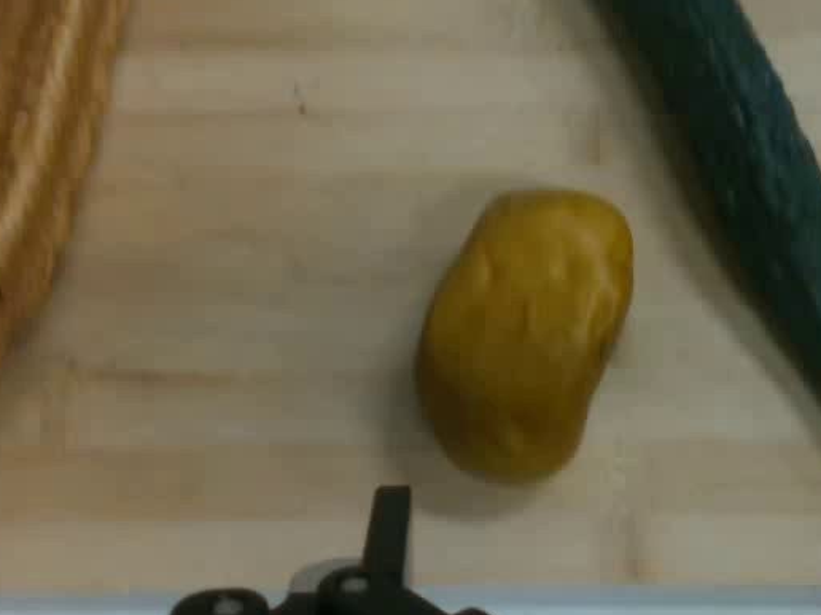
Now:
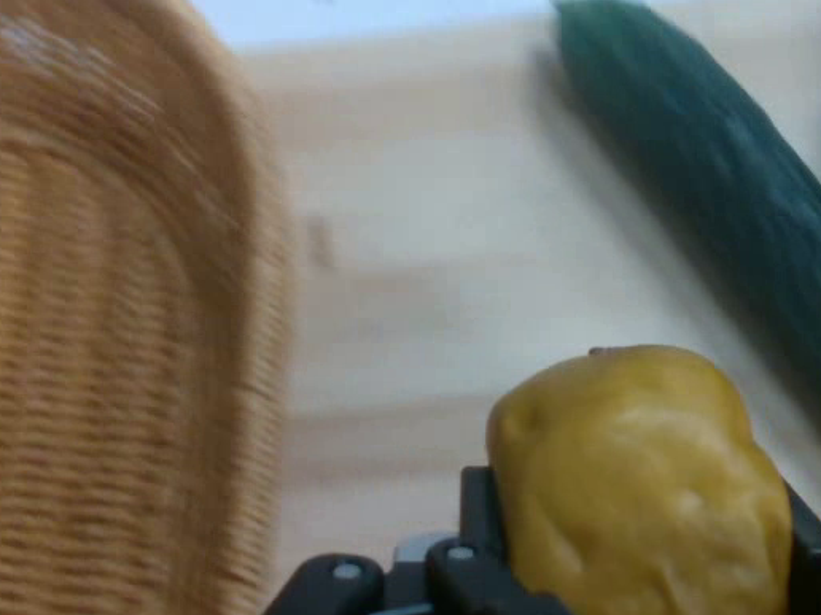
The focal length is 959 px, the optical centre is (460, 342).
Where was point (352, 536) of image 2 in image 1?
[191, 97]
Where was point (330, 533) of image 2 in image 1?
[172, 93]
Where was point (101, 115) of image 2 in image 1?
out of view
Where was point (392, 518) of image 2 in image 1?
[227, 86]
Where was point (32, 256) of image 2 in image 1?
out of view
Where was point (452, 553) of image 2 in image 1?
on the gripper
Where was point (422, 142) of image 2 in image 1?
out of view
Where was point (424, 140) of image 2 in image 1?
out of view
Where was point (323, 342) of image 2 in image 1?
out of view
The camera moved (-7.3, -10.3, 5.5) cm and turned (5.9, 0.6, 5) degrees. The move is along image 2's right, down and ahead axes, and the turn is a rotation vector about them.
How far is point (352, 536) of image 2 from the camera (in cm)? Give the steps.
In image 1: (191, 97)
Lens distortion: small
Without the rotation = (191, 97) rotated by (-5.9, -0.6, -5) degrees = (170, 223)
Disparity in y = 223 - 536 = -313 px
Pixels from centre = 223 - 342 = -119 px
Depth = (focal length * move down - pixels from centre * move ahead) / disparity = (959 * (-10.3) - (-119) * 5.5) / (-313) = (-9877.7 - (-654.5)) / (-313) = -9223.2 / (-313) = 29.5 cm
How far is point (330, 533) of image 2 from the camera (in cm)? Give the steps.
In image 1: (172, 93)
Lens distortion: small
Without the rotation = (172, 93) rotated by (-5.9, -0.6, -5) degrees = (151, 221)
Disparity in y = 221 - 533 = -312 px
Pixels from centre = 221 - 342 = -121 px
Depth = (focal length * move down - pixels from centre * move ahead) / disparity = (959 * (-10.3) - (-121) * 5.5) / (-312) = (-9877.7 - (-665.5)) / (-312) = -9212.2 / (-312) = 29.5 cm
